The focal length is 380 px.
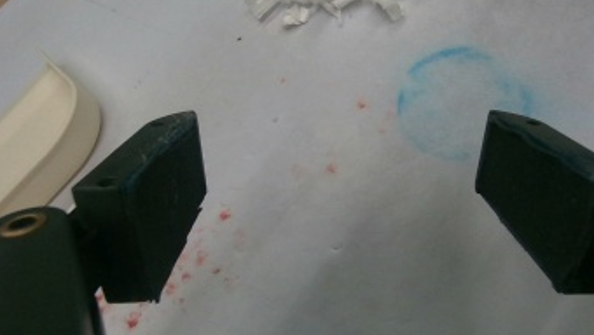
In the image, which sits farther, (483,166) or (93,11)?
(93,11)

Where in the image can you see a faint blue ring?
(456, 102)

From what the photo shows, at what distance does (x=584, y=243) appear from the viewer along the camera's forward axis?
2.61 inches

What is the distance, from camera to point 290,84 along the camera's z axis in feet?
0.553

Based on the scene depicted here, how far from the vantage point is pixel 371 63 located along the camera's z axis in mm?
156

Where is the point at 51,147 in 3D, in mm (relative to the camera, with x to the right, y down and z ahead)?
(-112, -9, 180)

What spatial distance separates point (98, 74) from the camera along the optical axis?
23.2cm

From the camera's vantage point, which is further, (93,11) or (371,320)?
(93,11)

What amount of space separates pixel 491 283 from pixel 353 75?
0.094m

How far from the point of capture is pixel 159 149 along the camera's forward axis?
0.280 feet

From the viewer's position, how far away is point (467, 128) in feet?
0.419

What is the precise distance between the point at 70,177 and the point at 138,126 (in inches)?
1.59

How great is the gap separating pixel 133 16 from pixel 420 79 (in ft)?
0.644

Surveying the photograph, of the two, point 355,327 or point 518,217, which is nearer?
point 518,217

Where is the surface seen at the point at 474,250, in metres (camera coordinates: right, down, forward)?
(0.053, 0.025, 0.110)

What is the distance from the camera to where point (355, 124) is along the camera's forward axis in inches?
5.74

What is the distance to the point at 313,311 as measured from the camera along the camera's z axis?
0.121 meters

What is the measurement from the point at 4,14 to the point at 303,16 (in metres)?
0.293
